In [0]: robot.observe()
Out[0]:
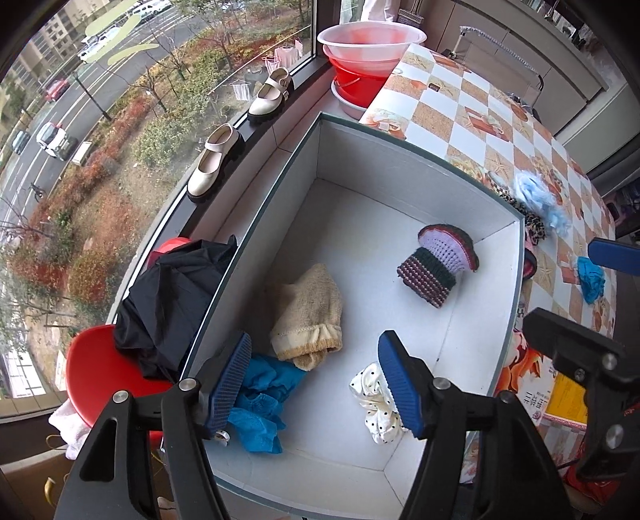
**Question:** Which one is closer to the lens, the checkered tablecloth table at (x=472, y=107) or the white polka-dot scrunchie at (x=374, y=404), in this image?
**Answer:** the white polka-dot scrunchie

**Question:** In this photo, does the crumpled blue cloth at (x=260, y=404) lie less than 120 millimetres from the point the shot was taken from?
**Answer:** no

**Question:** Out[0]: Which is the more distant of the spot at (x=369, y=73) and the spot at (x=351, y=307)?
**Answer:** the spot at (x=369, y=73)

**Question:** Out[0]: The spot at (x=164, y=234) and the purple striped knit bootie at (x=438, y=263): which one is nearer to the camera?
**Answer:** the purple striped knit bootie at (x=438, y=263)

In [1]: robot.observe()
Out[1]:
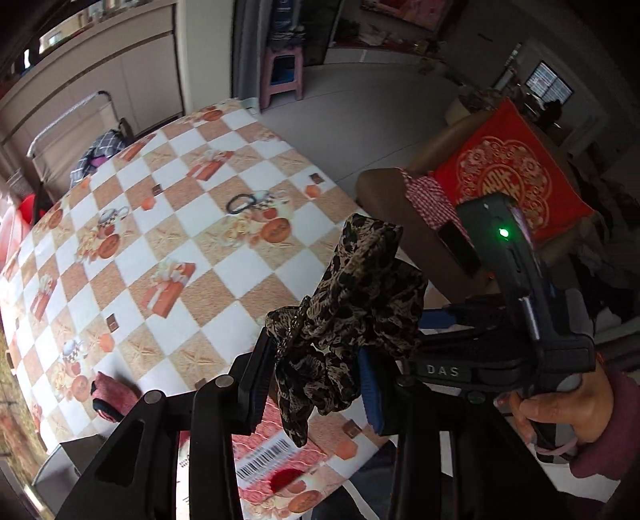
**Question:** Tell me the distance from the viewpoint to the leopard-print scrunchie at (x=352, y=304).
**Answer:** 90 millimetres

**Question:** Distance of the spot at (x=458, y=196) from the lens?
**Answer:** 629 millimetres

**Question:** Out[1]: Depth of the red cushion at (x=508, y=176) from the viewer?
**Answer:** 469 millimetres

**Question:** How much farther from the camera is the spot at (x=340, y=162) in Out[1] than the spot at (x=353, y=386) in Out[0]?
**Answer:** 1024 millimetres

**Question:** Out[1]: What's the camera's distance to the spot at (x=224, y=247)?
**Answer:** 354 millimetres

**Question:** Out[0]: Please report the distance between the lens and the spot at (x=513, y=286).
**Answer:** 162 millimetres

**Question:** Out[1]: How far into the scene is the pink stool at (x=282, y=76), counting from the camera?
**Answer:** 1211 millimetres

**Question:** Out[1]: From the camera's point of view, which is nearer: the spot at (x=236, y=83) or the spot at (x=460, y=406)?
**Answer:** the spot at (x=460, y=406)

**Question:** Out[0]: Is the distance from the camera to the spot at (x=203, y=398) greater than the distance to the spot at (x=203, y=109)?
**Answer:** no

